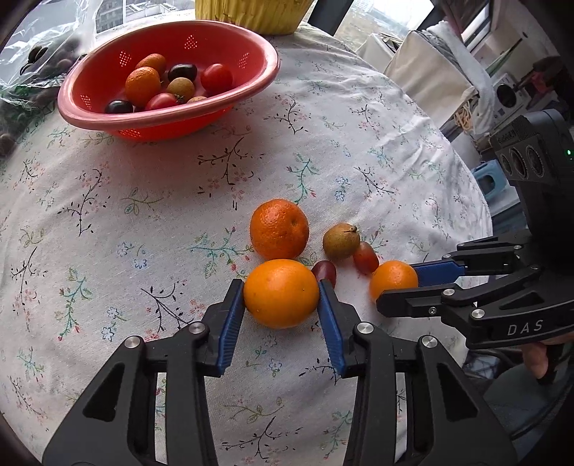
Estimate the distance between the camera and the brownish-green pear-like fruit seen at (x=340, y=240). Answer: 144 millimetres
please estimate depth for the smooth orange seen at (x=281, y=293) Answer: 99 millimetres
Distance of the white floral cloth seen at (x=143, y=215) from the lens? Answer: 131 millimetres
Please determine how far apart the brownish-green pear-like fruit seen at (x=340, y=240) and the smooth orange seen at (x=281, y=293) are. Answer: 64 millimetres
